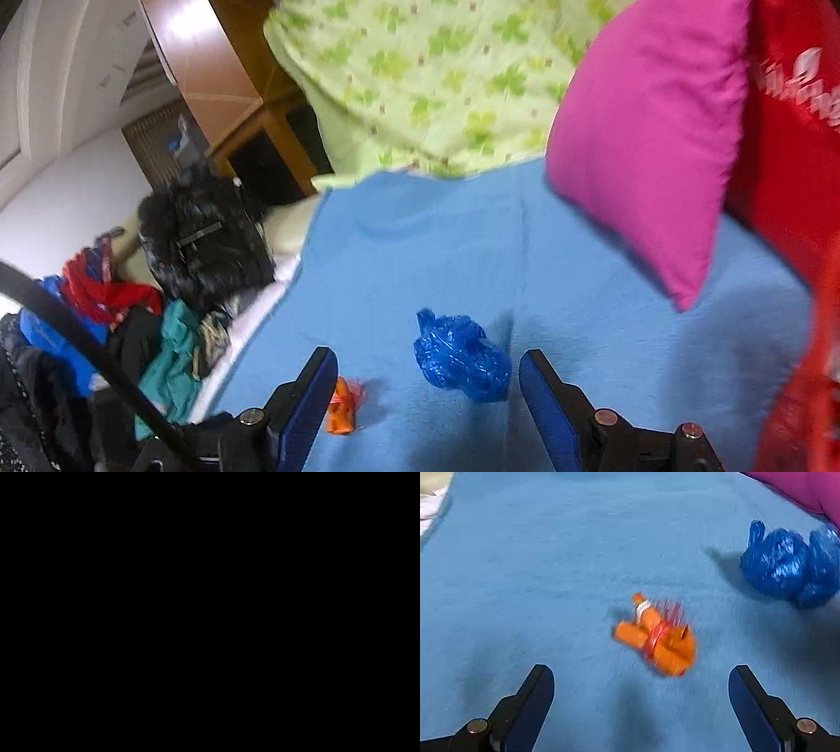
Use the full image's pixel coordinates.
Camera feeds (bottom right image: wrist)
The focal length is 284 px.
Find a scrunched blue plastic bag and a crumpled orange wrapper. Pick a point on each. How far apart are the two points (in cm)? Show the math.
Scrunched blue plastic bag: at (795, 567), depth ≈ 22.0 cm
Crumpled orange wrapper: at (656, 641), depth ≈ 20.7 cm
Difference across the image ≈ 13.6 cm
Depth difference = 22.0 - 20.7 = 1.3 cm
Straight-line distance = √(difference across the image² + depth difference²) = √(13.6² + 1.3²) = 13.7 cm
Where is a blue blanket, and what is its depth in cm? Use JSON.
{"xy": [557, 537], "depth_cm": 33.5}
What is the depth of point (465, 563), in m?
0.302
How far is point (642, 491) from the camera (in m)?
0.417
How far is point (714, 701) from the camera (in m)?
0.193
